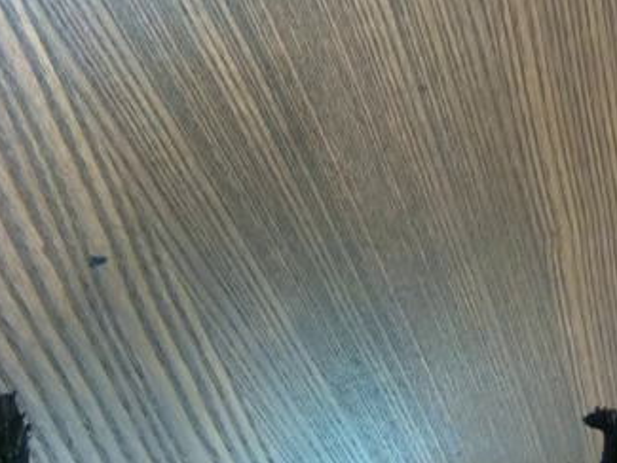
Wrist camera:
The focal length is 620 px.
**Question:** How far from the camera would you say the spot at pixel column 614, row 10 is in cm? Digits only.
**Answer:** 19.4

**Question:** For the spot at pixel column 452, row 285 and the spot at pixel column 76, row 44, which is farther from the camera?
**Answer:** spot at pixel column 452, row 285

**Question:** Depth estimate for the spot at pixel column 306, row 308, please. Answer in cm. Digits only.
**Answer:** 20.6

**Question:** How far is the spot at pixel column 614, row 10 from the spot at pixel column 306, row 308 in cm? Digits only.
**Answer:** 14.0

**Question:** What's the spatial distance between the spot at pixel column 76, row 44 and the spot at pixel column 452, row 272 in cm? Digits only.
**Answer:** 13.9

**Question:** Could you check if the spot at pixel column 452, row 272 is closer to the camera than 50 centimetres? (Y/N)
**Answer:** Y.

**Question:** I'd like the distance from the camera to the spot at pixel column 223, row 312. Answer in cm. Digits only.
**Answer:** 19.9

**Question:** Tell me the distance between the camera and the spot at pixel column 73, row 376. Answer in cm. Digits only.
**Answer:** 19.5

